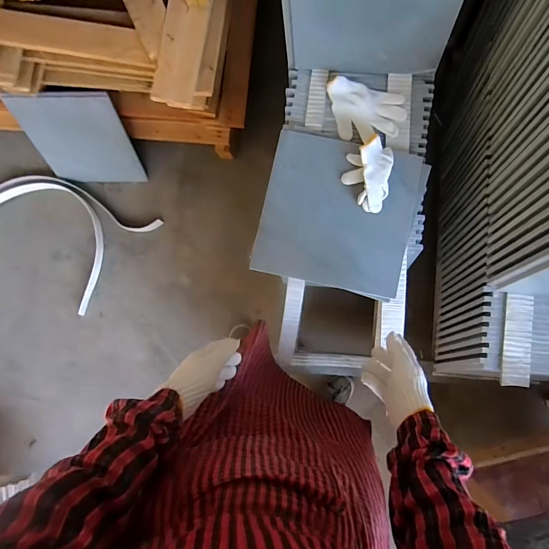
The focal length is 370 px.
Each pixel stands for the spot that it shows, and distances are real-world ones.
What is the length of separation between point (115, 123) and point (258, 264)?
2.354ft

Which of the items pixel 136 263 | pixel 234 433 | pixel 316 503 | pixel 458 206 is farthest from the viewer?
pixel 136 263

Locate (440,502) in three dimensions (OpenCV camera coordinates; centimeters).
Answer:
(16.2, 22.2, 34.1)

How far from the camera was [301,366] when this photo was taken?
0.993 meters

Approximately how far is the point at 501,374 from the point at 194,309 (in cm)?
95.0

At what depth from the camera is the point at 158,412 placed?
1.386ft

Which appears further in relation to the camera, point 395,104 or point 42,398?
point 42,398

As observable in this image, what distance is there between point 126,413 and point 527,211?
67.3 centimetres

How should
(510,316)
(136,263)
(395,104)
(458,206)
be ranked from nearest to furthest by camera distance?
(510,316) < (395,104) < (458,206) < (136,263)

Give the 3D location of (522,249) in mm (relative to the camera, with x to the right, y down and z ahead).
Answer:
(438, -44, 607)

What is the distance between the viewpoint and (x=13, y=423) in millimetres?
1313

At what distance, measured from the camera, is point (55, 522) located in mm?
297

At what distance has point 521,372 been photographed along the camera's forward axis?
2.262 ft

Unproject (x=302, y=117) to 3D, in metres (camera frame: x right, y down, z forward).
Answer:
(0.065, -0.344, 0.810)

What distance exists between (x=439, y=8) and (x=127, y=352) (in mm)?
1265

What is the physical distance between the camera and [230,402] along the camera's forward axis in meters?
0.621

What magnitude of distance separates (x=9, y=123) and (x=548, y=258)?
1584 mm

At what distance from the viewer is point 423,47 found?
2.340 ft

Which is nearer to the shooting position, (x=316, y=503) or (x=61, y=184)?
(x=316, y=503)

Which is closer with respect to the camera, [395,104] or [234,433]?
[234,433]

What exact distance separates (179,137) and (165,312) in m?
0.581

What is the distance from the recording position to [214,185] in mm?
1291

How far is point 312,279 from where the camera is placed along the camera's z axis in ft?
2.563
